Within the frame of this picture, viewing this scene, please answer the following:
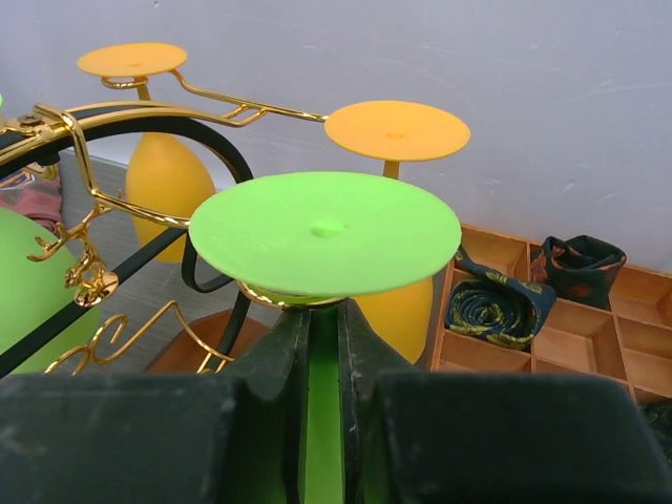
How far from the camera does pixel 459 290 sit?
435 millimetres

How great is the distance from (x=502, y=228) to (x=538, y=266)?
9.1cm

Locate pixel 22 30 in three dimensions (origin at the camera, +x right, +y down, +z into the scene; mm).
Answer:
(-429, -314, 570)

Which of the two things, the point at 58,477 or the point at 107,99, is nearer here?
the point at 58,477

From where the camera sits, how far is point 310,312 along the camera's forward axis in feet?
0.396

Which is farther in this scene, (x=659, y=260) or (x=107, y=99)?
(x=107, y=99)

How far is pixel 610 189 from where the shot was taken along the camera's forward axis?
44.3cm

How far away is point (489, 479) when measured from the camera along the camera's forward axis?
0.030 metres

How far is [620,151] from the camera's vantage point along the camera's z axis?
416 millimetres

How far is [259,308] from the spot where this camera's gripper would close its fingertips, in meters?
0.321

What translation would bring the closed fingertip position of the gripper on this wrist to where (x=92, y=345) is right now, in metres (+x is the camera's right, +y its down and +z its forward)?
(-0.153, 0.040, 0.117)

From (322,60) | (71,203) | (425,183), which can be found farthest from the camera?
(71,203)

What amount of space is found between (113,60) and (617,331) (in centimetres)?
50.1

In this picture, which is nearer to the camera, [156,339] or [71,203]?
[156,339]

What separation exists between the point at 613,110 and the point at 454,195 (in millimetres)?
180

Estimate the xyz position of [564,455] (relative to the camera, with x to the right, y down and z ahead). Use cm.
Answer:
(1.8, 1.5, 3.1)

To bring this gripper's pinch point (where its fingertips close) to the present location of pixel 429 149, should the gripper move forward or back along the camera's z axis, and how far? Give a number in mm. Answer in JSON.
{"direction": "forward", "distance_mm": 55}

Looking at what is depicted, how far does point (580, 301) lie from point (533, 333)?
0.113m

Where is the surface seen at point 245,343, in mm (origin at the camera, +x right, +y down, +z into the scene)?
(-85, 88, 414)

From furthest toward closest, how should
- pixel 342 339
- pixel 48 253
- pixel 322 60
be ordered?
pixel 322 60, pixel 48 253, pixel 342 339

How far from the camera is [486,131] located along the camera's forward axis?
1.473 feet

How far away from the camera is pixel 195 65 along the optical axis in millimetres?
515

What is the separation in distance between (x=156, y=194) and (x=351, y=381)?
311 millimetres

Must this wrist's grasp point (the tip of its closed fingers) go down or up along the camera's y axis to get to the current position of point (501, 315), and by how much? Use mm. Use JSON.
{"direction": "down", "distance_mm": 42}

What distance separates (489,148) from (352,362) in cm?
43.6

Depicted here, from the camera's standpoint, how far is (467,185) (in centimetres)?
49.7

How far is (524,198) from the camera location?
0.483m
